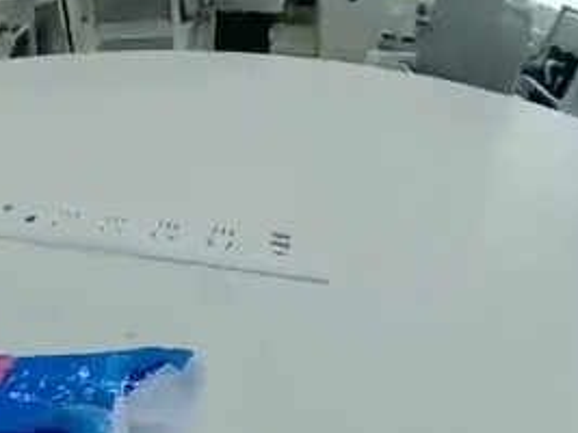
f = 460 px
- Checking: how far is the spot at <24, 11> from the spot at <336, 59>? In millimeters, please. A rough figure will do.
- 2182mm
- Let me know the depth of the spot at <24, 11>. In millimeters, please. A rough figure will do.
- 2695mm
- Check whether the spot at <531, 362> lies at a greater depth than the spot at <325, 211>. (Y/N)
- N
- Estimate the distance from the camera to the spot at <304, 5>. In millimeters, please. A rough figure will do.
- 2768mm
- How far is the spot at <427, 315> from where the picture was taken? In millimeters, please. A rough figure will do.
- 278mm
